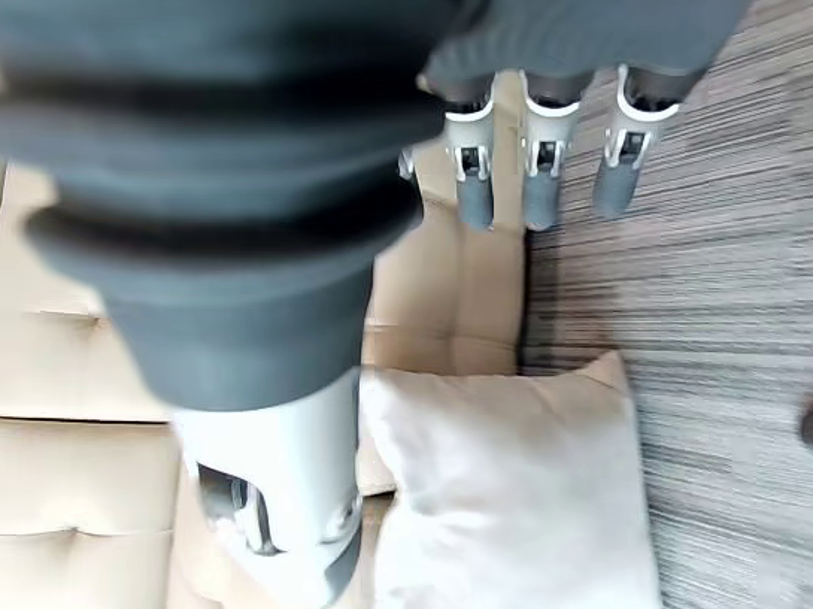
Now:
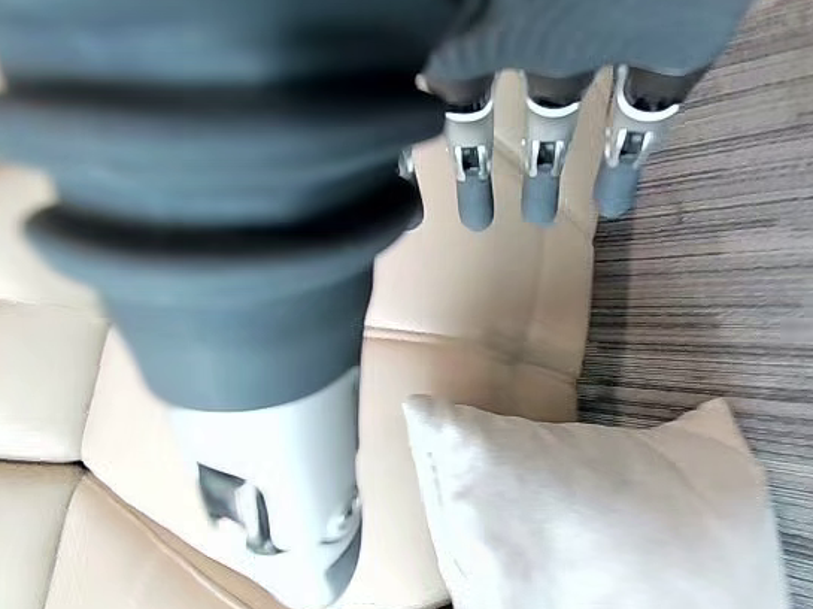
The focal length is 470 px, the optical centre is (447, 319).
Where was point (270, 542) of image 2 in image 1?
on the gripper
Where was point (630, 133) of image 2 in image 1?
on the gripper
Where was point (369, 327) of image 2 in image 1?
hidden
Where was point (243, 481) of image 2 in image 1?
on the gripper
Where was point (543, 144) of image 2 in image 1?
on the gripper
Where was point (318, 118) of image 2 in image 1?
on the gripper
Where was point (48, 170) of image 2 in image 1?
on the gripper
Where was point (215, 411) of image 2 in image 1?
on the gripper
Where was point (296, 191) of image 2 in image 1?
on the gripper
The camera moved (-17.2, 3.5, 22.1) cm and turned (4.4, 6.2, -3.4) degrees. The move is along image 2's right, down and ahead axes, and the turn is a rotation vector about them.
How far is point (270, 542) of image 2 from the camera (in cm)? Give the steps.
Same point in image 1: it moves with the camera, so can't triangulate
Depth: about 8.4 cm
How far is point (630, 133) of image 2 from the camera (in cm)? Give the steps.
Same point in image 1: it moves with the camera, so can't triangulate
Depth: about 14.1 cm
